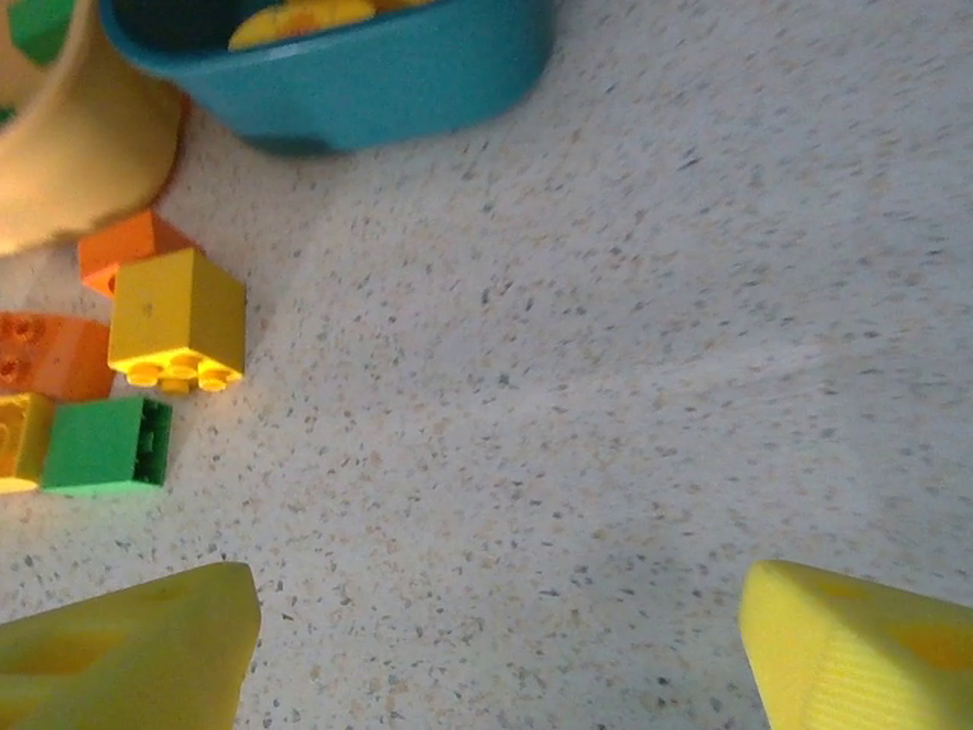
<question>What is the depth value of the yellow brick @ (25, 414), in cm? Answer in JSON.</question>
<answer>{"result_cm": 21.4}</answer>
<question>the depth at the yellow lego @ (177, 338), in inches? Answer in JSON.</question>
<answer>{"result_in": 7.7}</answer>
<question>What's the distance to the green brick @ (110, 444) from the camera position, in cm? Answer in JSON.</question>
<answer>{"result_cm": 20.8}</answer>
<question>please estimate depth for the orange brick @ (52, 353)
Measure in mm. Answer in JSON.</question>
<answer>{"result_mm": 224}</answer>
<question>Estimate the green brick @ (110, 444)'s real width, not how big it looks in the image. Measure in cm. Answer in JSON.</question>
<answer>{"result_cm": 4.0}</answer>
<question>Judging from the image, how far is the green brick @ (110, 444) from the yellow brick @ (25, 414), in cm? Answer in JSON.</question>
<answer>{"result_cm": 3.7}</answer>
